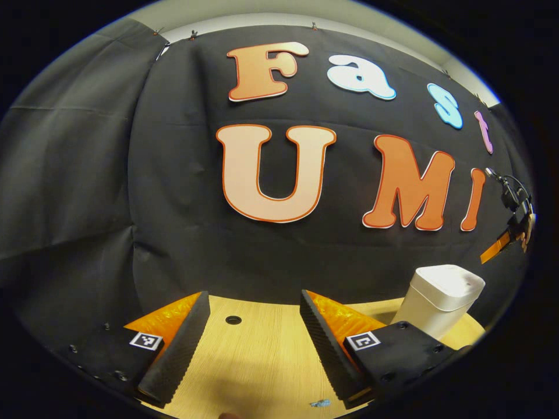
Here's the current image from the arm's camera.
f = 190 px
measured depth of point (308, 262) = 57.0 cm
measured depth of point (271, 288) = 58.8 cm
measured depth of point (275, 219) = 53.3 cm
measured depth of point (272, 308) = 58.9 cm
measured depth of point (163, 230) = 49.5 cm
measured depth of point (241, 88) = 46.8 cm
